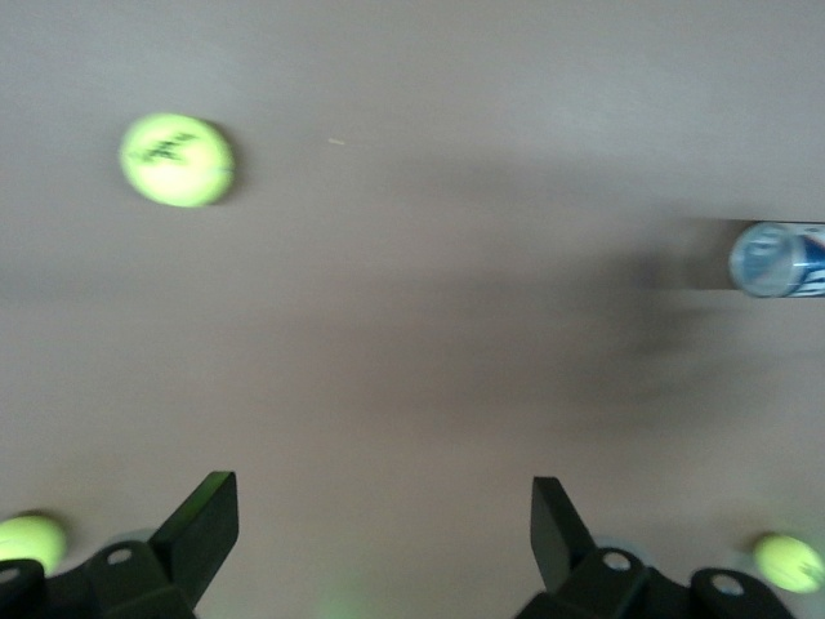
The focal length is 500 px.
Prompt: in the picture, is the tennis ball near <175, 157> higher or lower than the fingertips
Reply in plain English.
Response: In the picture, the tennis ball near <175, 157> appears higher than the fingertips.

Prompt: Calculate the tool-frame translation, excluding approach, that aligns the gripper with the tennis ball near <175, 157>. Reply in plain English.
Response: You'd move 162 millimetres to the left and 157 millimetres up.

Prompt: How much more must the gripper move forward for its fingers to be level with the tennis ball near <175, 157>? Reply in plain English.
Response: 205 millimetres more.

